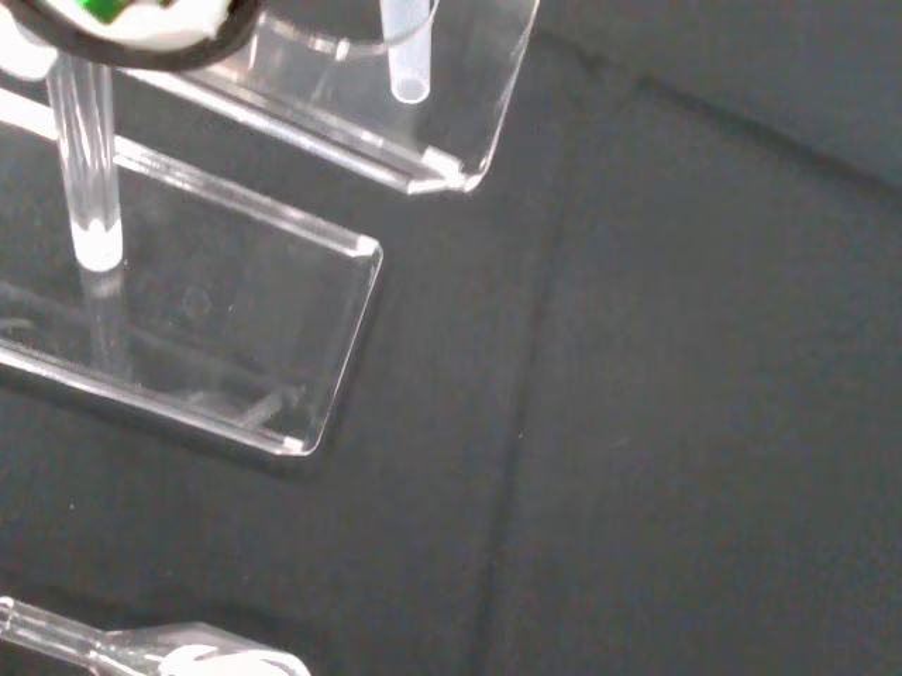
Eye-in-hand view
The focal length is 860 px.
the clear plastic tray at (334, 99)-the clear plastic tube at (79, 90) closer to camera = The clear plastic tray
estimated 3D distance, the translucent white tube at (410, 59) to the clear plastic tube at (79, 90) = 11cm
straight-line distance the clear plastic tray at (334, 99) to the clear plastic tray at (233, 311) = 19cm
